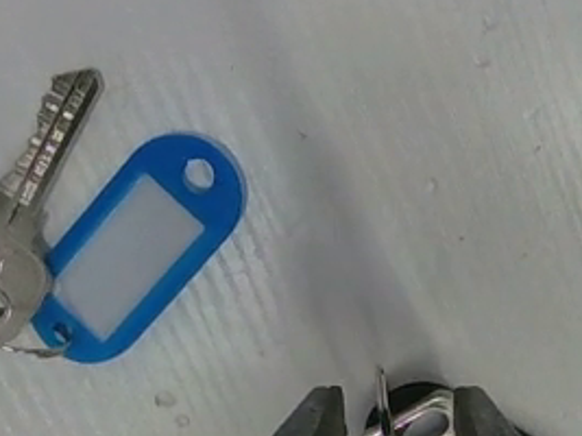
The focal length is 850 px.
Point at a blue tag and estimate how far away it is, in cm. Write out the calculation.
Pixel: (168, 208)
Endpoints: (53, 342), (221, 148)
Apparent size = √((221 - 53)² + (342 - 148)²) = 257 px
True size ≈ 4.8 cm
Distance = focal length · true size / apparent size = 850 · 4.8 / 257 = 15.9 cm
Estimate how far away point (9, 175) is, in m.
0.15
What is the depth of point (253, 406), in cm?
16.5
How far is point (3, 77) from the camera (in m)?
0.15
